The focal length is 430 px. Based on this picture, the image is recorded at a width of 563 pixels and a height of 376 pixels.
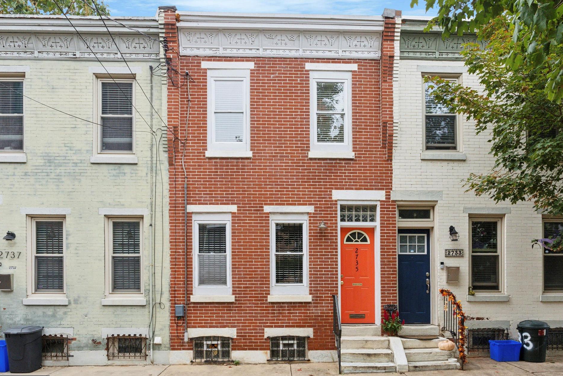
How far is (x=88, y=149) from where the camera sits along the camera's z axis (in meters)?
9.67

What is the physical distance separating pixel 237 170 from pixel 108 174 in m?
2.86

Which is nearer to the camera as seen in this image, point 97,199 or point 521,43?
point 521,43

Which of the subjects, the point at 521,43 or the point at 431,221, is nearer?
the point at 521,43

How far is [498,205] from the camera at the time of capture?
9.80 meters

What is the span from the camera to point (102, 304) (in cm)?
939

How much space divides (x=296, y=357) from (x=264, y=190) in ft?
12.2

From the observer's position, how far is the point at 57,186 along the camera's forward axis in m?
9.61

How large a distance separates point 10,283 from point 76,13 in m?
11.2

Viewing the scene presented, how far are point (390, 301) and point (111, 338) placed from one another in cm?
619

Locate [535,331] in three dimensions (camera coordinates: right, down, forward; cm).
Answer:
(542, 306, 904)

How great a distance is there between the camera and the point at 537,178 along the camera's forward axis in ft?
24.8

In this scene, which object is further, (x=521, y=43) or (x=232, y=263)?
(x=232, y=263)

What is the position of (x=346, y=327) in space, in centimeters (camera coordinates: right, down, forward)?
(142, 307, 938)

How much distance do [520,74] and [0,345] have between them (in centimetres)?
1135

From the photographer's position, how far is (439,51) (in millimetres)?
9925

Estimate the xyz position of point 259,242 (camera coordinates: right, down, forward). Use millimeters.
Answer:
(-481, 1217, 9583)

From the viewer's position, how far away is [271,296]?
9416mm

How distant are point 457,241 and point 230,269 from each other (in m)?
5.19

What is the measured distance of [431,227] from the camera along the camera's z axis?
32.6 ft

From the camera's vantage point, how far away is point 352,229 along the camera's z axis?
9852mm
